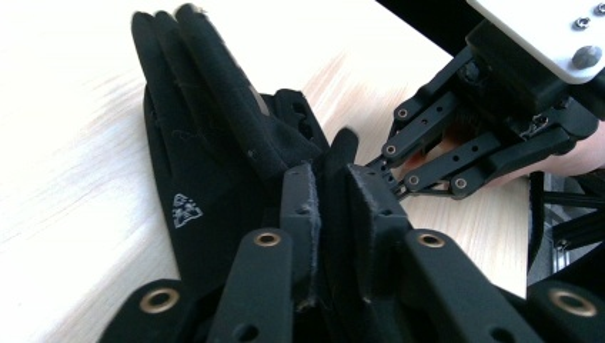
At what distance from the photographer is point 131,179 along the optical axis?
0.526 ft

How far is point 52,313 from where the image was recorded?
0.404 ft

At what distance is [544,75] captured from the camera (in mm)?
132

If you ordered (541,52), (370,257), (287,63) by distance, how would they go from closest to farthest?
(370,257)
(541,52)
(287,63)

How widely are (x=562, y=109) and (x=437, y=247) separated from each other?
124 mm

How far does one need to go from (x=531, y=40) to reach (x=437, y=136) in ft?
0.230

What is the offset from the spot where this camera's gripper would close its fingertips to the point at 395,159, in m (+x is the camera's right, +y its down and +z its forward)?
(0.044, -0.015, 0.064)

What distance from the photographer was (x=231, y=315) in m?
0.051

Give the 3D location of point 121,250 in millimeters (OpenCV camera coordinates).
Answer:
(-84, 37, 143)

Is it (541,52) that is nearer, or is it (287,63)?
(541,52)

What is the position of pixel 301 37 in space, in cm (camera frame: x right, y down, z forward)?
(-0.1, -12.0, 27.8)

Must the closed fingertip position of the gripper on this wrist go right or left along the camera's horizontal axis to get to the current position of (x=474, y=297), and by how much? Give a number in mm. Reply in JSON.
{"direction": "right", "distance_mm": 20}

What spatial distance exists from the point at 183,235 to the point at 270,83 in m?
0.136

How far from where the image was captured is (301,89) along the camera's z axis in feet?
0.800

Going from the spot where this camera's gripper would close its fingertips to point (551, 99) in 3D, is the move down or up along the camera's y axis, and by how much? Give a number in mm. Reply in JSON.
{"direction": "up", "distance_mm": 39}

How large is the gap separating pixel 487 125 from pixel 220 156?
144mm

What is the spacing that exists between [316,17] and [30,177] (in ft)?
0.860

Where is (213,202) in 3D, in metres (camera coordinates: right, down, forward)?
(-0.046, 0.016, 0.159)

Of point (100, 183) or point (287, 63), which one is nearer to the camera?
point (100, 183)

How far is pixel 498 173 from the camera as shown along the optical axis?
0.153 meters

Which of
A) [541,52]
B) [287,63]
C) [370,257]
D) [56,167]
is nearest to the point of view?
[370,257]

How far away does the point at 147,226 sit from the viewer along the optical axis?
0.152 meters

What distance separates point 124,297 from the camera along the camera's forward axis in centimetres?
13.4

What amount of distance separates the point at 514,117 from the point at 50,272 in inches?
8.81

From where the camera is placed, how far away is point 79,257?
0.444 feet

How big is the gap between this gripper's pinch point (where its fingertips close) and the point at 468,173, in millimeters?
87

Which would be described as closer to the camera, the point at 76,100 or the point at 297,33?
the point at 76,100
